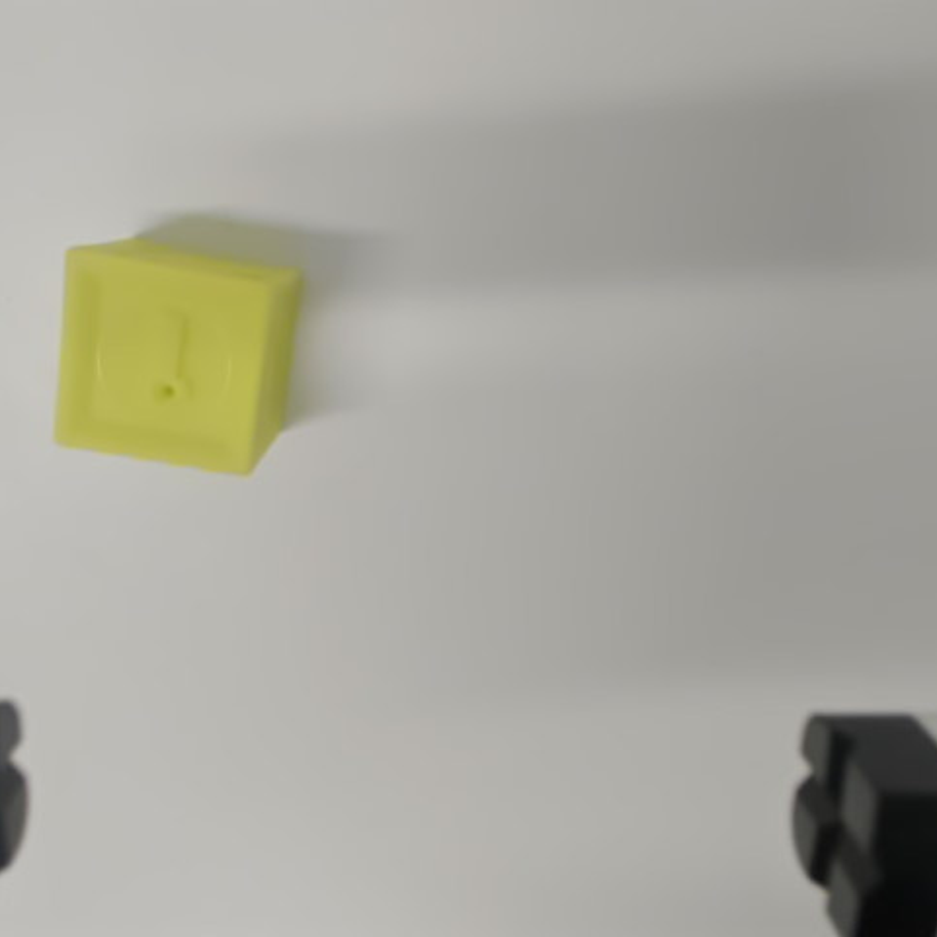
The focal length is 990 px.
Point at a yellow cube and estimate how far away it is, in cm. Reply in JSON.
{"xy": [176, 342], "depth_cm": 27.0}
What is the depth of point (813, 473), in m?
0.328
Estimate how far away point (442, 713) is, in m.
0.351
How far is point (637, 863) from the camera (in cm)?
36.4
